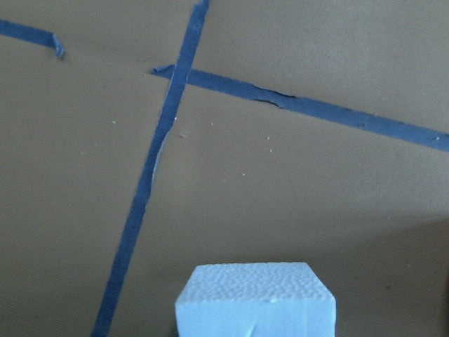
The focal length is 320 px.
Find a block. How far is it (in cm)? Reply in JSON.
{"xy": [271, 298], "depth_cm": 12.8}
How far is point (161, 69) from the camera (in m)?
0.203
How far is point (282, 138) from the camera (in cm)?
19.2
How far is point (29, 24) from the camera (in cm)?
21.4
